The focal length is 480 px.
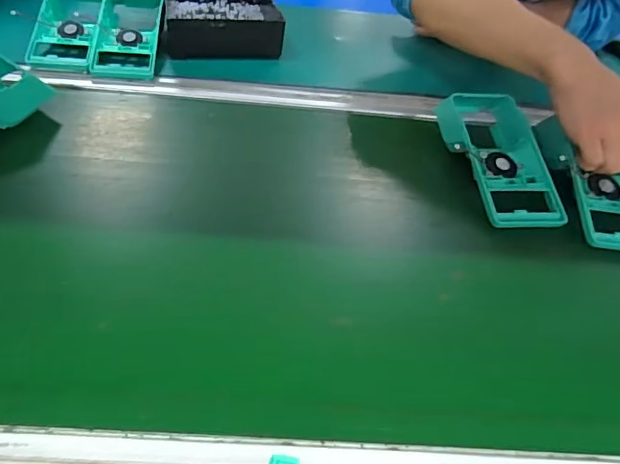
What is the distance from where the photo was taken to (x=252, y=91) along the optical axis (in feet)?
1.97

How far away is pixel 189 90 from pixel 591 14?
651 mm

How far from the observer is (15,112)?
47.1 centimetres

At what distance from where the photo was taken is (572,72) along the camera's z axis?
509 millimetres

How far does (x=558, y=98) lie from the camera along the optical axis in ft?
1.71

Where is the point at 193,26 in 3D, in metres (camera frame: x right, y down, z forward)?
(-0.155, -0.272, 0.597)

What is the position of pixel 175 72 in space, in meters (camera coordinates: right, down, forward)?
(-0.185, -0.219, 0.621)

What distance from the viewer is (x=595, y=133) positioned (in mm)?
500

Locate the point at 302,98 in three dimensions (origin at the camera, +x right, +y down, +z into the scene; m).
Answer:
(-0.013, -0.174, 0.605)

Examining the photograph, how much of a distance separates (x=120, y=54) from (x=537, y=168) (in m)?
0.52

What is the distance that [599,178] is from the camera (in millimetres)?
539

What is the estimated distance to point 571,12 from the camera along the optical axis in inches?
31.28

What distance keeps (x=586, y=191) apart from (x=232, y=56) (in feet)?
1.50

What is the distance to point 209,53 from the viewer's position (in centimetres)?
63.0

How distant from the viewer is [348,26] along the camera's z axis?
30.48 inches
